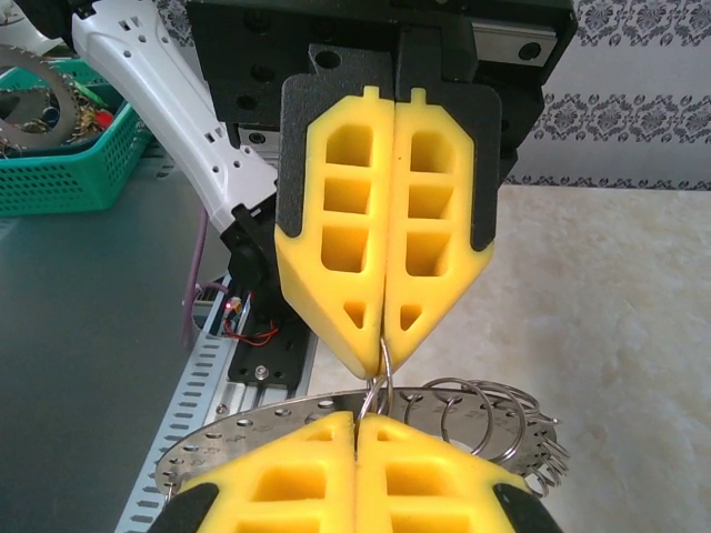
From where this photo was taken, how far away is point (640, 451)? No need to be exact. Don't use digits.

three hundred sixty-six millimetres

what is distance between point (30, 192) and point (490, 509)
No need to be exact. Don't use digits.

seven hundred ten millimetres

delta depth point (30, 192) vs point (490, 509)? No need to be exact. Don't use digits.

five hundred twenty-six millimetres

